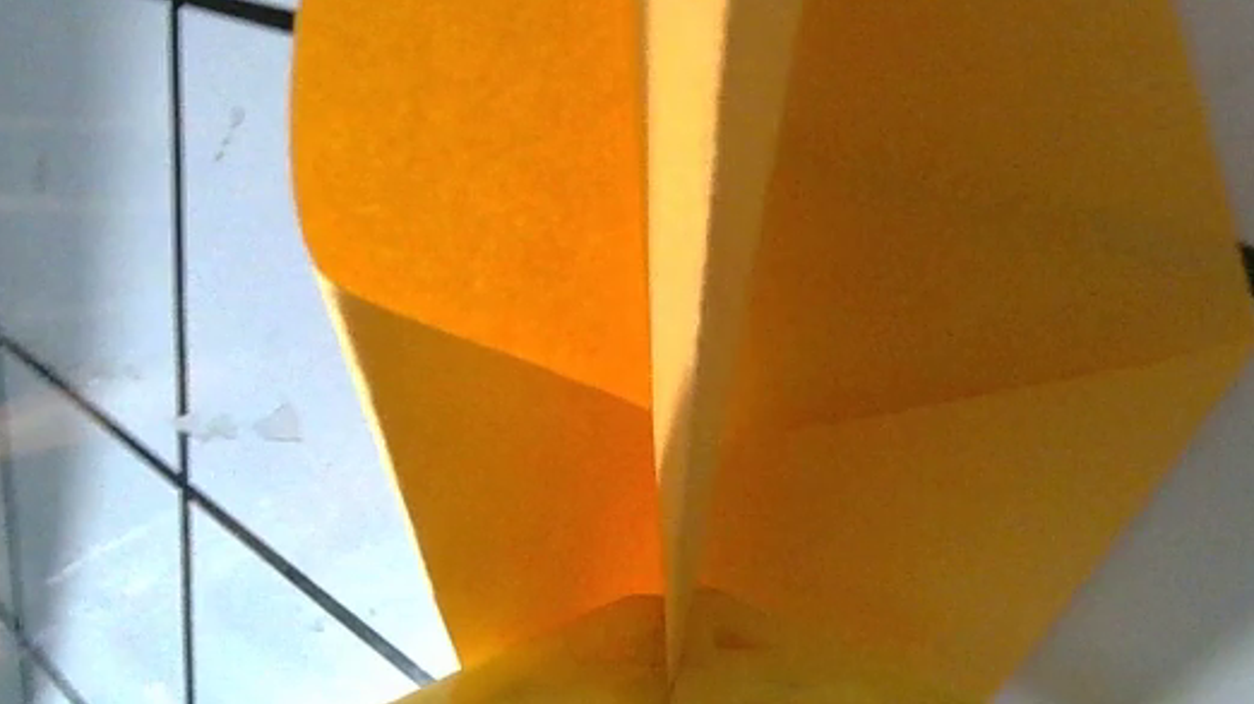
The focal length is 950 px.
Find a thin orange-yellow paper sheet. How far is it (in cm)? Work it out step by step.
Pixel: (940, 243)
Opposite edges: (299, 199), (1223, 199)
Apparent span = 1223 - 299 = 924 px
Actual span ≈ 7.5 cm
Distance = focal length × actual span / apparent span = 950 × 7.5 / 924 = 7.7 cm
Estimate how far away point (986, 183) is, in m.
0.076
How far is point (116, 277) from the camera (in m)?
0.200
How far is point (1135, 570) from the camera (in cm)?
8.5
